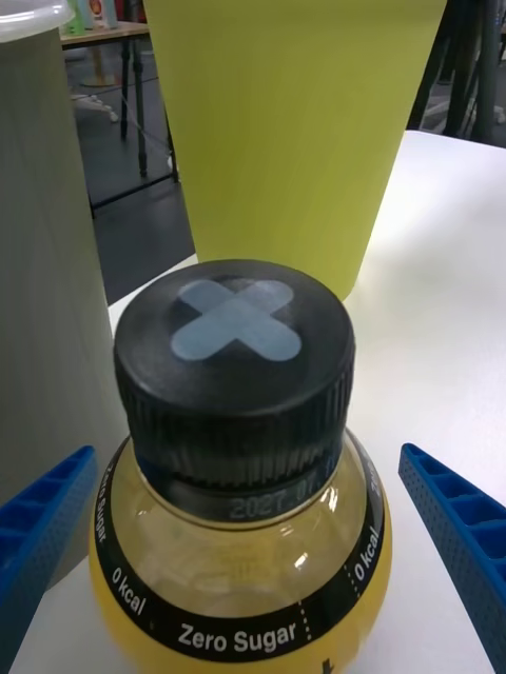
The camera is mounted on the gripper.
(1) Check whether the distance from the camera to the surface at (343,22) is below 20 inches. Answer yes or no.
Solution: Yes
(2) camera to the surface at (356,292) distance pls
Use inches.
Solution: Around 15.8 inches
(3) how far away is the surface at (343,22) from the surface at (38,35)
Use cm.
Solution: Around 16.9 centimeters
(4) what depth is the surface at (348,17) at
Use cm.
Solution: Around 20.7 centimeters
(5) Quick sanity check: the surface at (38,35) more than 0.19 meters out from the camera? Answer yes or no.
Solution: No
